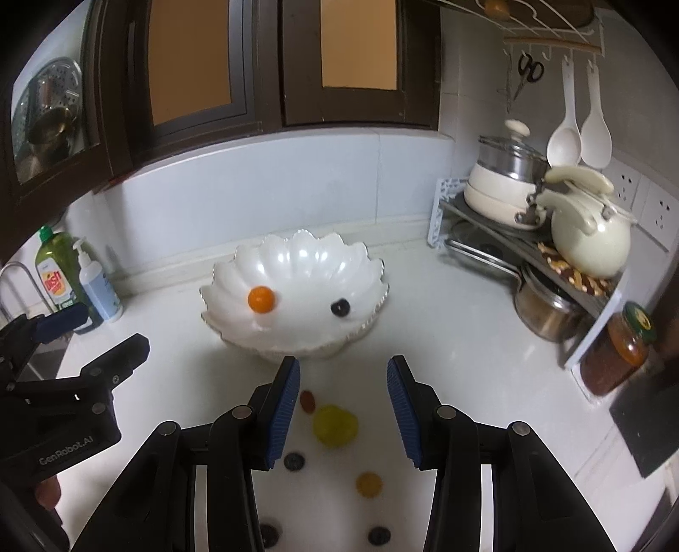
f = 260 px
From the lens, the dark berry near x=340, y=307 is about 15.3 in away.
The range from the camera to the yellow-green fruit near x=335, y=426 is 9.4 in.
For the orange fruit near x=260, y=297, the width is 1.8 in.
